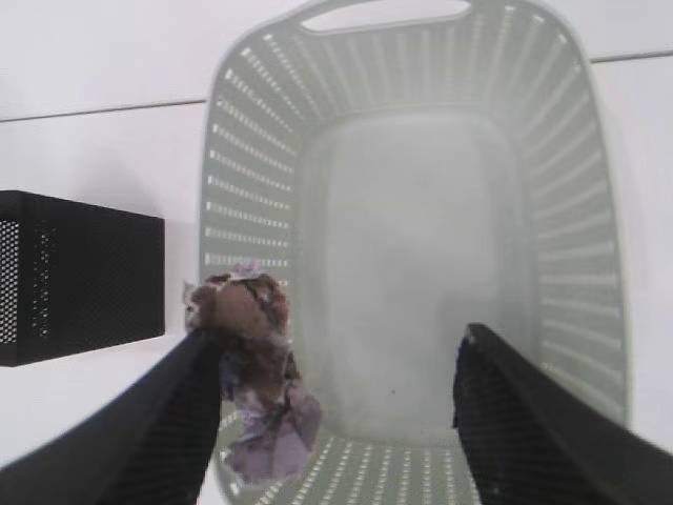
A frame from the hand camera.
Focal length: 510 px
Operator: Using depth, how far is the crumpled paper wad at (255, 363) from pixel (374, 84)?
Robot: 17.6 cm or so.
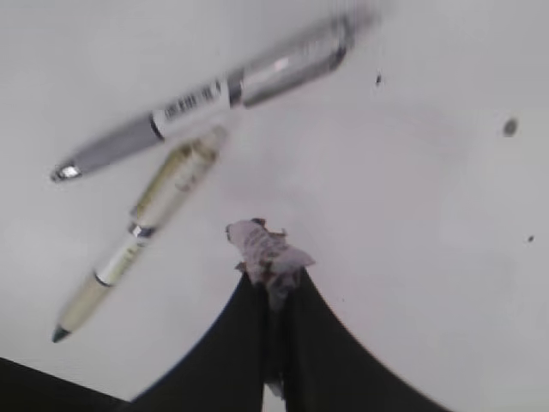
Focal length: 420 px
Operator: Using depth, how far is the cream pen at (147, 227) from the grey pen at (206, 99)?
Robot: 6.7 cm or so.
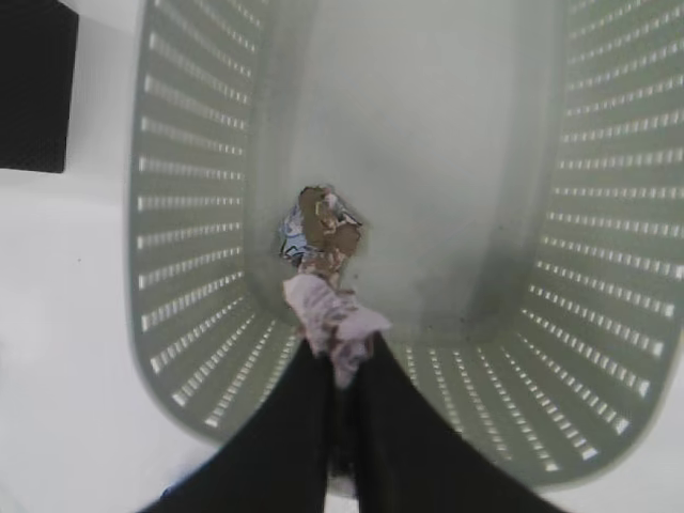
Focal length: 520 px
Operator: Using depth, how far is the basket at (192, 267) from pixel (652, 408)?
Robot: 14.5 cm or so.
